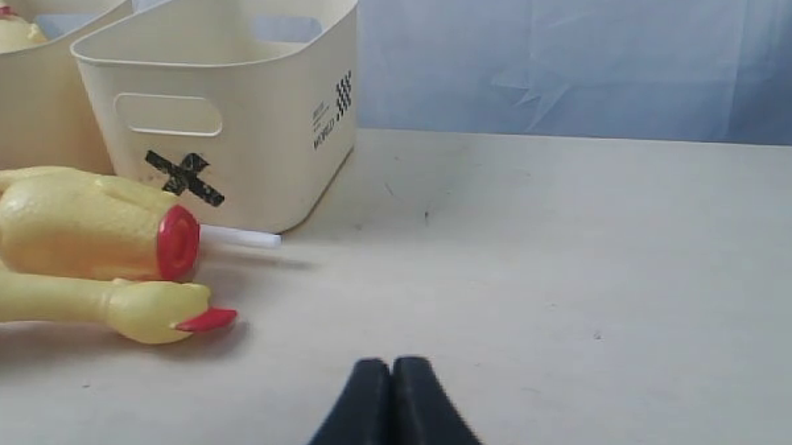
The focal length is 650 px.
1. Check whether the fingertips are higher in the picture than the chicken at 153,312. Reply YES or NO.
NO
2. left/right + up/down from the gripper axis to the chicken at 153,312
13.7 centimeters to the left and 10.8 centimeters down
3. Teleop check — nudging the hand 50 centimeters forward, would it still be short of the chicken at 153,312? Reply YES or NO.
NO
